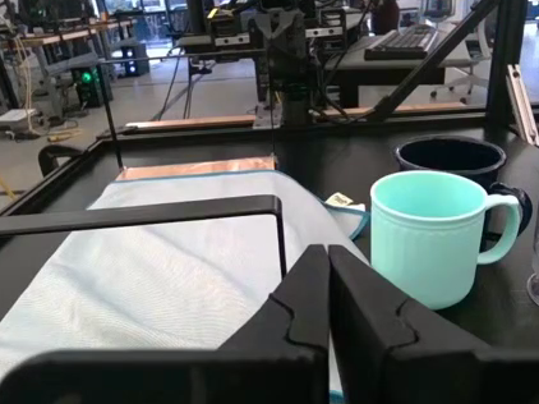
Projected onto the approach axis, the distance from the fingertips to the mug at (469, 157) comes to 30.8 centimeters.
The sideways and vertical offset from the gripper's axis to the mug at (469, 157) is 17.0 centimeters to the right and 5.2 centimeters down.
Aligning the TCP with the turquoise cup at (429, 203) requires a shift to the right.
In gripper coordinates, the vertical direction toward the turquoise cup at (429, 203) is down.
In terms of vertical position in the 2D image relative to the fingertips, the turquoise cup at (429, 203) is further up.
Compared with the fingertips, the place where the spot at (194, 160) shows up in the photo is higher.
